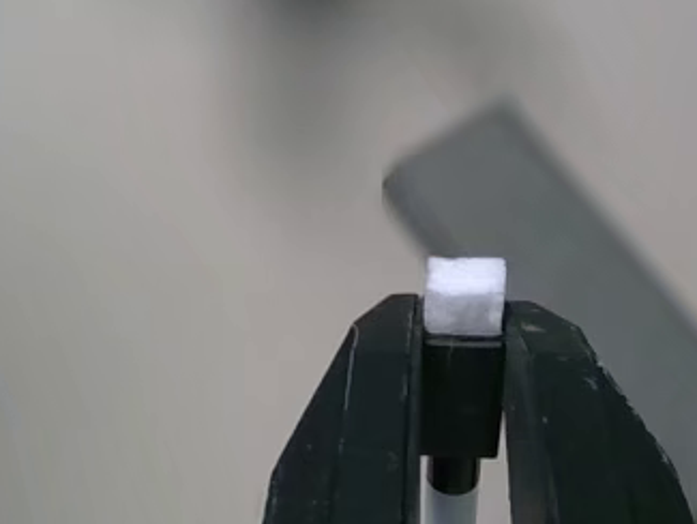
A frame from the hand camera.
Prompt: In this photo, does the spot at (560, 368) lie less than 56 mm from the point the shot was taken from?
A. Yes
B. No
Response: B

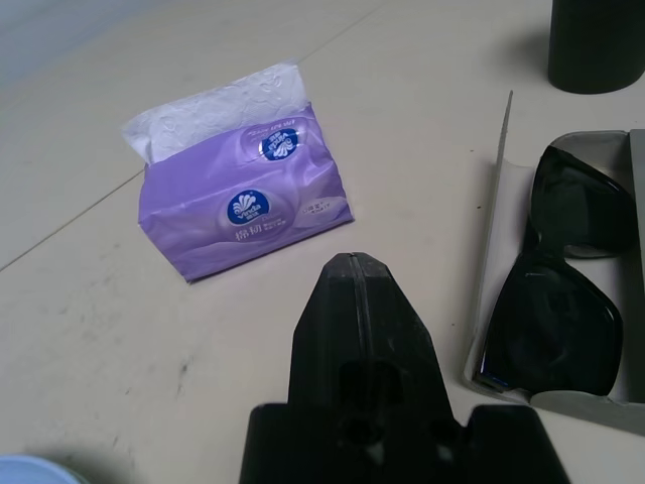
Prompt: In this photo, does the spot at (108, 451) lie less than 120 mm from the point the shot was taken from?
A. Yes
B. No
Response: B

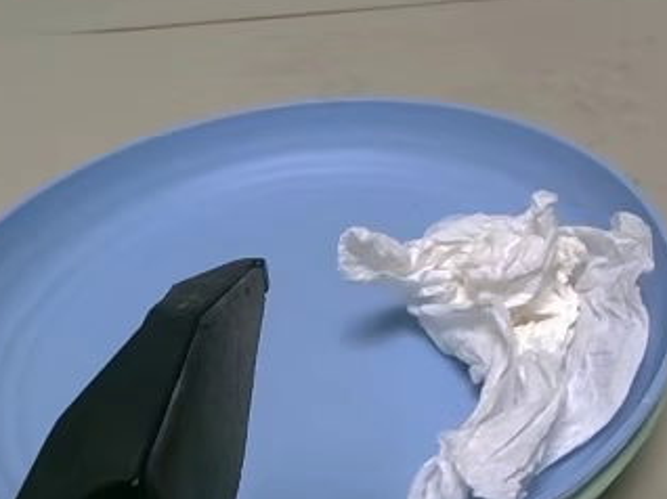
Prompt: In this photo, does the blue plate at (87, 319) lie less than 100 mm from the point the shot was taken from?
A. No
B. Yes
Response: A

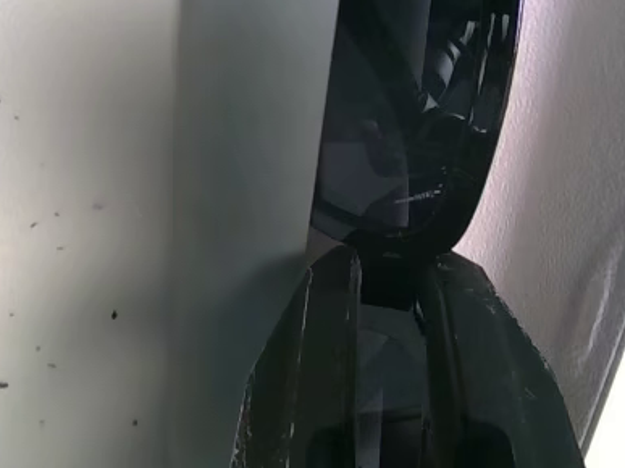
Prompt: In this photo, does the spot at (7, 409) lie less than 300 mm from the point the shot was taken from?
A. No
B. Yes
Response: B

